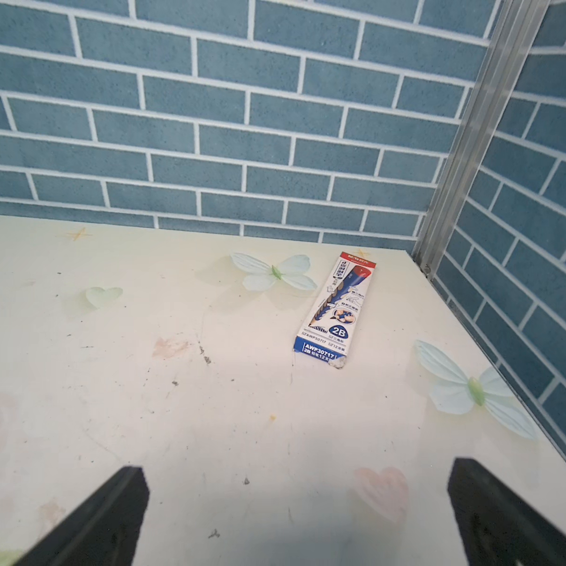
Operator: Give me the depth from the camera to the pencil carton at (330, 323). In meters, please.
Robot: 0.31 m
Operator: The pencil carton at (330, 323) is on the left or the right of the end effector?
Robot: Right
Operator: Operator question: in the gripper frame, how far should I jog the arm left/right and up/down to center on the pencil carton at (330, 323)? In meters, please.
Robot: 0.04 m to the right, 0.08 m down
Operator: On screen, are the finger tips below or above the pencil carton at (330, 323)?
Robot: Below
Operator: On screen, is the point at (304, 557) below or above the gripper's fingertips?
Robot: Below
